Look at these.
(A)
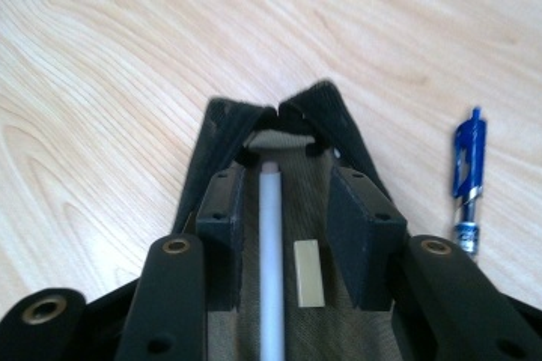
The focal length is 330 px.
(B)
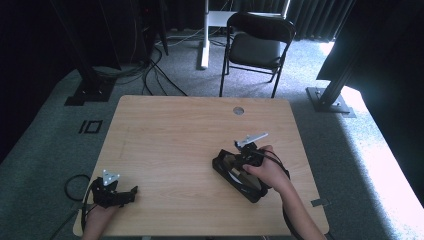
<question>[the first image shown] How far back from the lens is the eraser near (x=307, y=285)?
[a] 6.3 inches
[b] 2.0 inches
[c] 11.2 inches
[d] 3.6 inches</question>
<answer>[a]</answer>
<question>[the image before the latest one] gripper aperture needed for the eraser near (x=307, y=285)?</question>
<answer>0.5 inches.</answer>
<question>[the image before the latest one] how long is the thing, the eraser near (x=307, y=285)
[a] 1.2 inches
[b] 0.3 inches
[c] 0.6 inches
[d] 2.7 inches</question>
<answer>[a]</answer>
